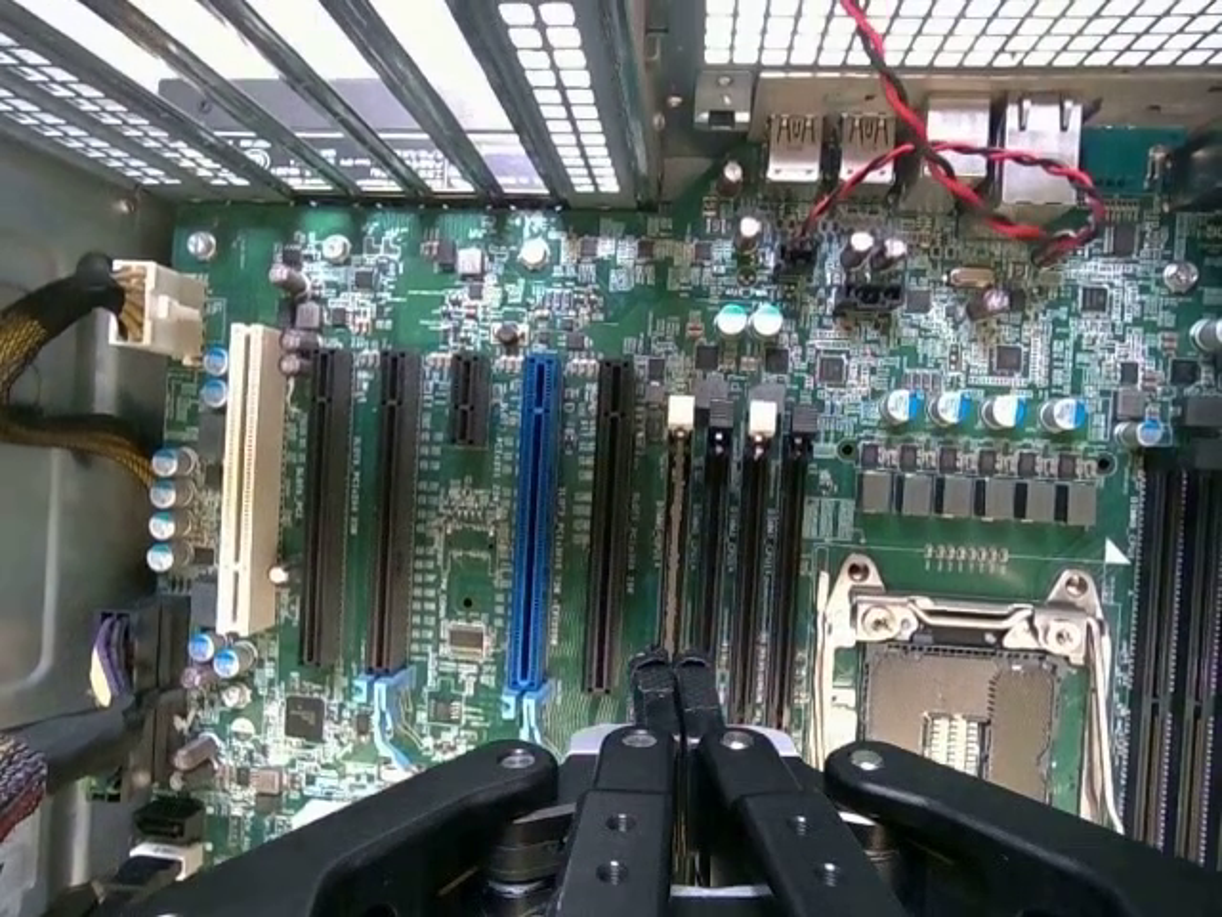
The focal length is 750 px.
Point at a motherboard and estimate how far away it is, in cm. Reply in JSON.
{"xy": [489, 453], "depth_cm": 21.4}
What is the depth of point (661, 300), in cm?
20.8
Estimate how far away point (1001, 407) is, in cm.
19.1
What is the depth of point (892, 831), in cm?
9.6
